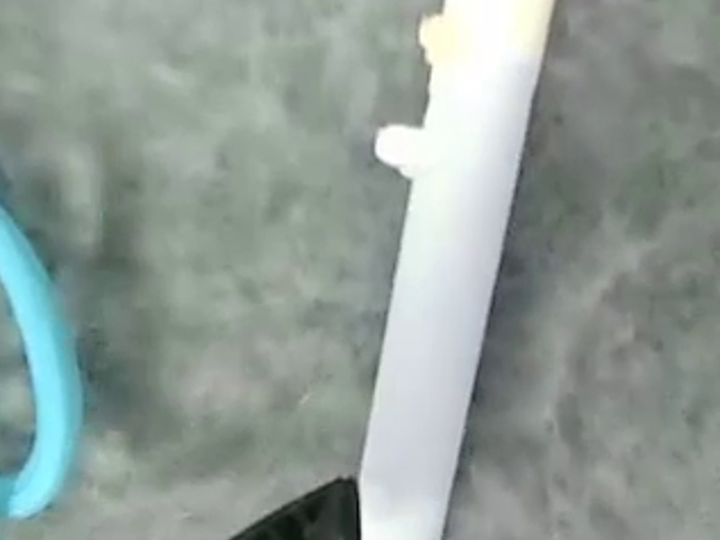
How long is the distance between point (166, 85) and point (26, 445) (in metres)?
0.06

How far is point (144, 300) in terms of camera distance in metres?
0.14

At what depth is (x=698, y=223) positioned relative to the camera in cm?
12.8

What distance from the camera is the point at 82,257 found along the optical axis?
141 millimetres

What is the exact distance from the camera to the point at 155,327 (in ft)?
0.46

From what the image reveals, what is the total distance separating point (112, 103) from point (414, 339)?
49 millimetres

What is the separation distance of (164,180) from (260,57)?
2.0cm

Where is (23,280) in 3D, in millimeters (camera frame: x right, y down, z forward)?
(-43, 2, 138)

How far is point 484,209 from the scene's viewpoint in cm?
12.5

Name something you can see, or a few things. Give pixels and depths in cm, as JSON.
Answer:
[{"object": "white pen", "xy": [459, 223], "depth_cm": 12.6}]

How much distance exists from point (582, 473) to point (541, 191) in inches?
1.53

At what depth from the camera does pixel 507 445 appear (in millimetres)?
137

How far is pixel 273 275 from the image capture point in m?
0.14

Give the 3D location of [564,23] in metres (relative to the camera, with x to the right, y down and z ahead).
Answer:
(0.025, -0.030, 0.126)

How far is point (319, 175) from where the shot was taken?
0.438 ft
